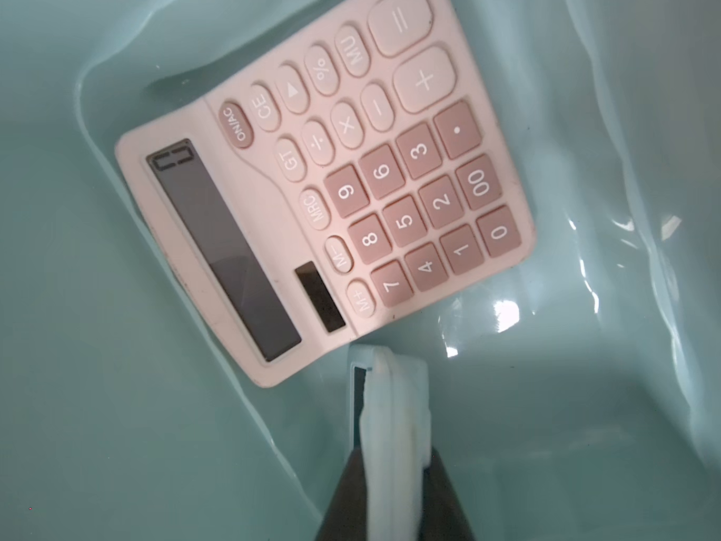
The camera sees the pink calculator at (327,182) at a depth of 144 mm.
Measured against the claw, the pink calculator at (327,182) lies left.
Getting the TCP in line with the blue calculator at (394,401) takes 1 mm to the left and 27 mm up.
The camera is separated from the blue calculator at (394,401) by 78 mm.
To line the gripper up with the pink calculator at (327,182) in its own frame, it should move 30 mm to the left and 51 mm up.
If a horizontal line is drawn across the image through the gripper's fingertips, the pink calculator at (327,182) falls above it.
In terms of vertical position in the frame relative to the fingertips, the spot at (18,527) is further down.
